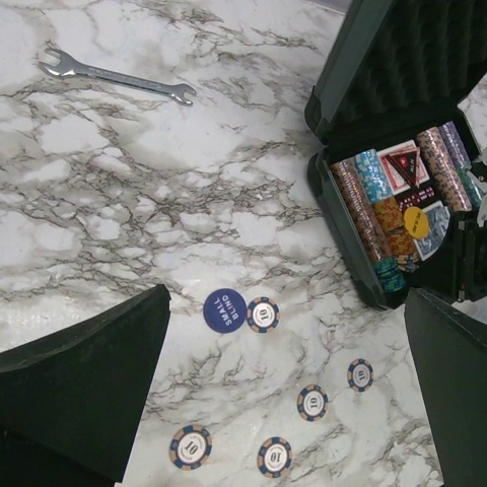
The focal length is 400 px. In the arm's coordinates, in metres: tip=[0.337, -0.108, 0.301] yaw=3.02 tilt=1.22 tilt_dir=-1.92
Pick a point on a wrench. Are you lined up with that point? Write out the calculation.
Wrench: at (69, 66)
Going straight down, the gripper lands at: (146, 337)
Gap right in the picture ≈ -0.104 m
Gap up in the picture ≈ 0.263 m
Picture right, in the arm's axes = (cos(yaw), sin(yaw)) = (cos(3.02), sin(3.02)) = (-0.993, 0.121)
Picture up, in the arm's axes = (-sin(yaw), cos(yaw)) = (-0.121, -0.993)
Move = gap right × picture right + gap up × picture up = -0.104 × (-0.993, 0.121) + 0.263 × (-0.121, -0.993) = (0.071, -0.274) m
Target = tip + move = (0.337, -0.108) + (0.071, -0.274) = (0.408, -0.382) m
Length of the move = √(0.071² + (-0.274)²) = 0.283 m
Lined up (within 0.02 m)? 0.283 ≥ 0.02, so no
